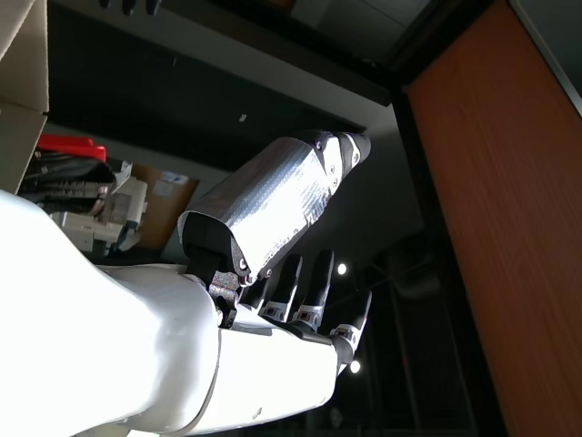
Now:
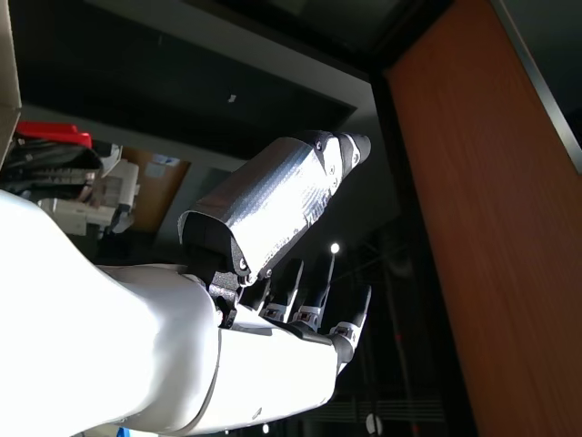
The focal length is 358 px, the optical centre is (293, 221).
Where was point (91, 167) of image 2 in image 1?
[105, 180]
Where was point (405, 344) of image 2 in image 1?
[413, 369]
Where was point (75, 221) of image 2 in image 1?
[83, 237]
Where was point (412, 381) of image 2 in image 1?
[421, 409]
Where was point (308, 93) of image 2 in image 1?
[318, 113]
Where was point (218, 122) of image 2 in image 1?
[228, 141]
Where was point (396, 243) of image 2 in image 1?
[404, 265]
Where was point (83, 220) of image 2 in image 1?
[90, 237]
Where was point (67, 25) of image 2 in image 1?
[86, 45]
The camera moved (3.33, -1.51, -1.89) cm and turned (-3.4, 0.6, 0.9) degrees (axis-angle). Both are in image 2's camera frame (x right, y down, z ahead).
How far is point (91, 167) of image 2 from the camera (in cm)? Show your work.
Same point in image 1: (105, 180)
Lens distortion: small
Without the rotation = (105, 180) rotated by (3.4, -0.6, -0.9) degrees = (98, 161)
Disparity in x = 98 − 91 = 7 px, too small to triangulate
Estimated depth ≈ 130.2 cm
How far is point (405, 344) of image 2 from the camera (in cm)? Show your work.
Same point in image 1: (413, 369)
Lens distortion: small
Without the rotation = (413, 369) rotated by (3.4, -0.6, -0.9) degrees = (408, 342)
Disparity in x = 408 − 405 = 3 px, too small to triangulate
Estimated depth ≈ 398.3 cm
